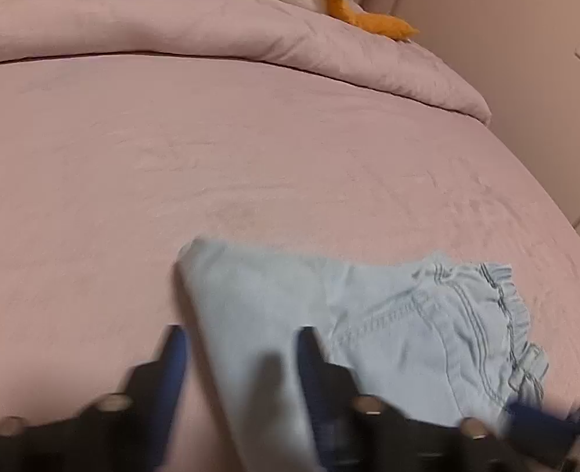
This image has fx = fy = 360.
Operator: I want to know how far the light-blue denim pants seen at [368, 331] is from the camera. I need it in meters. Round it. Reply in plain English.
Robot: The z-distance from the camera to the light-blue denim pants seen at [368, 331] is 0.18 m.
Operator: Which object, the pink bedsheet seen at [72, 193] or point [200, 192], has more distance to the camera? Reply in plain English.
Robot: Measured from the camera, the farther of the pink bedsheet seen at [72, 193] and point [200, 192] is point [200, 192].
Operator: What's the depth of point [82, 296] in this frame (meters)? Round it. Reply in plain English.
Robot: In this image, the depth of point [82, 296] is roughly 0.16 m.
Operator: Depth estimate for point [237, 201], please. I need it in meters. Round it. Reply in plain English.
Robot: Point [237, 201] has a depth from the camera of 0.26 m.
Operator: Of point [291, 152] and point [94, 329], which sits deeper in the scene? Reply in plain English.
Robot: Comparing point [94, 329] and point [291, 152], the more distant object is point [291, 152].
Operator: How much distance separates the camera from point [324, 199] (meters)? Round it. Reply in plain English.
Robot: From the look of it, point [324, 199] is 0.30 m from the camera.
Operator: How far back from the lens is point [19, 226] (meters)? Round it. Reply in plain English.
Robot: Seen from the camera, point [19, 226] lies at a depth of 0.17 m.
